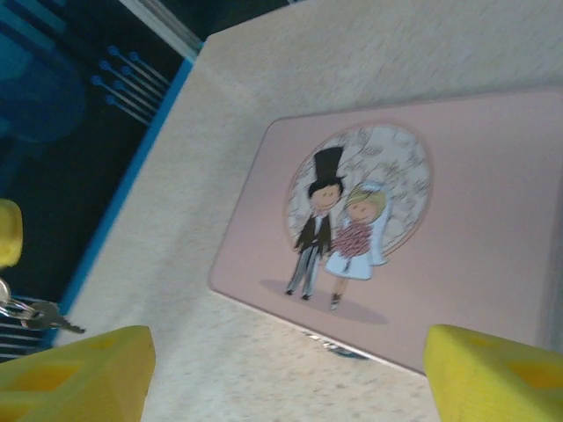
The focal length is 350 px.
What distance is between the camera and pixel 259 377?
335 millimetres

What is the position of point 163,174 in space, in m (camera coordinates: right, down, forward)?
(-0.219, -0.074, 0.631)

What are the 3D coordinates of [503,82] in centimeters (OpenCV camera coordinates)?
(19.7, -11.8, 30.4)

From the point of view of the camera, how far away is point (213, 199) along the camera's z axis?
19.76 inches

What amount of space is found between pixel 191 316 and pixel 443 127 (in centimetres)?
35.3

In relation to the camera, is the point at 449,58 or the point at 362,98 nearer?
the point at 449,58

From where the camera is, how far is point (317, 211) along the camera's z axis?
263mm

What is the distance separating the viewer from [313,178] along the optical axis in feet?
0.91

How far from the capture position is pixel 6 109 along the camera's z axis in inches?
23.60

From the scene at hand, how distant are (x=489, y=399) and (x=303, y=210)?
8.29 inches

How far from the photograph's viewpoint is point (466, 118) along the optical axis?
8.58 inches

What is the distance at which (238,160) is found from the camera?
504 millimetres

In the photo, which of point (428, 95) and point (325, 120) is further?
point (428, 95)

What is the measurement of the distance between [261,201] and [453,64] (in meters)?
0.24

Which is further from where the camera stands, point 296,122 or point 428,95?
point 428,95

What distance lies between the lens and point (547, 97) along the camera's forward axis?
7.61 inches

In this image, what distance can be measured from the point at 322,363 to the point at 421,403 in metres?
0.09
